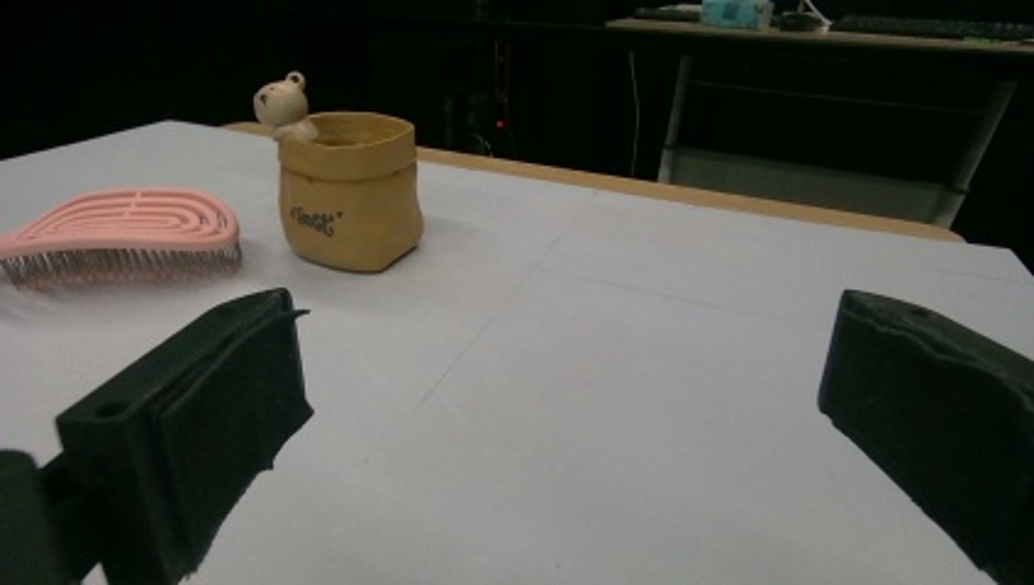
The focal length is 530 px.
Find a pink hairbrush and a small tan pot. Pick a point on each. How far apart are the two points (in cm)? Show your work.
Pink hairbrush: pixel (120, 230), depth ≈ 28.6 cm
Small tan pot: pixel (352, 188), depth ≈ 28.4 cm
Gap in the image plane ≈ 12.9 cm
Depth gap = 28.6 − 28.4 = 0.2 cm
Distance = √(gap in the image plane² + depth gap²) = √(12.9² + 0.2²) = 12.9 cm
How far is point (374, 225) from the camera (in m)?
0.299
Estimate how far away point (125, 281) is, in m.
0.299
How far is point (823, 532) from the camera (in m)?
0.174
